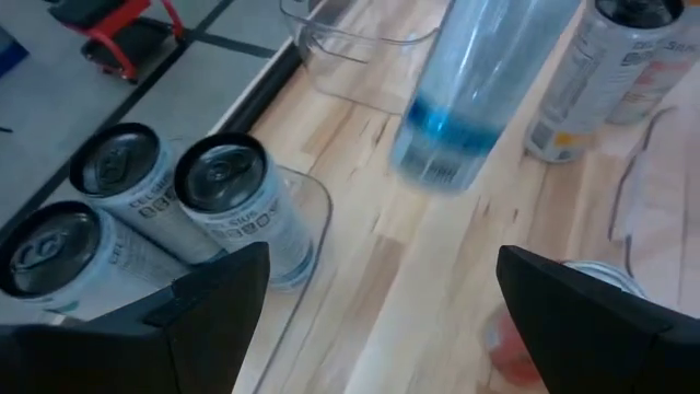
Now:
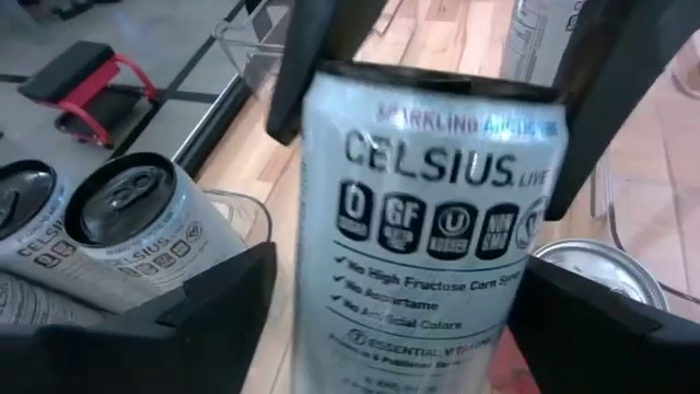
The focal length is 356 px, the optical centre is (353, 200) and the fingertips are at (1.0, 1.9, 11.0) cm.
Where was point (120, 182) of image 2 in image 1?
[217, 157]
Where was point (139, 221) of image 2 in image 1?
[237, 195]
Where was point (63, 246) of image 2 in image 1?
[161, 202]
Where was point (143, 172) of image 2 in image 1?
[238, 151]
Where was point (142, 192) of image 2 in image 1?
[239, 169]
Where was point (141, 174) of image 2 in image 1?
[236, 152]
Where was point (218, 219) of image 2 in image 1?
[289, 196]
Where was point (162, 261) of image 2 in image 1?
[248, 228]
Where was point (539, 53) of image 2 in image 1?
[591, 80]
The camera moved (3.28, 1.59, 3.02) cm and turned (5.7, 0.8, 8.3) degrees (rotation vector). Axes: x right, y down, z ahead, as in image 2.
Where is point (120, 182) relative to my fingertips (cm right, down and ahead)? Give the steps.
Match in image 1: (217, 157)
Lens distortion: small
Without the rotation = (217, 157) rotated by (-5.7, -0.8, -8.3) degrees = (210, 213)
Disparity in x = 210 - 120 = 90 px
Pixels from centre = 210 - 353 = -143 px
Depth = (focal length * move right - pixels from centre * move ahead) / disparity = (356 * 3.28 - (-143) * 3.02) / 90 = (1167.68 - (-431.86)) / 90 = 1599.54 / 90 = 17.8 cm
Right of the camera = (x - centre x) * depth / focal length = (120 - 353) * 17.8 / 356 = -11.7 cm
Down from the camera = (y - centre y) * depth / focal length = (182 - 200) * 17.8 / 356 = -0.9 cm
From the fingertips = (right, down, depth) - fingertips = (-11.7, -0.9, 17.8) - (1.0, 1.9, 11.0) = (-12.7, -2.8, 6.8) cm
Between the fingers? no
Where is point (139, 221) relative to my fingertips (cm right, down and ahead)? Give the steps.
Match in image 1: (237, 195)
Lens distortion: small
Without the rotation = (237, 195) rotated by (-5.7, -0.8, -8.3) degrees = (234, 248)
Disparity in x = 234 - 139 = 95 px
Pixels from centre = 234 - 353 = -119 px
Depth = (focal length * move right - pixels from centre * move ahead) / disparity = (356 * 3.28 - (-119) * 3.02) / 95 = (1167.68 - (-359.38)) / 95 = 1527.06 / 95 = 16.1 cm
Right of the camera = (x - centre x) * depth / focal length = (139 - 353) * 16.1 / 356 = -9.7 cm
Down from the camera = (y - centre y) * depth / focal length = (221 - 200) * 16.1 / 356 = 0.9 cm
From the fingertips = (right, down, depth) - fingertips = (-9.7, 0.9, 16.1) - (1.0, 1.9, 11.0) = (-10.7, -1.0, 5.1) cm
Between the fingers? no
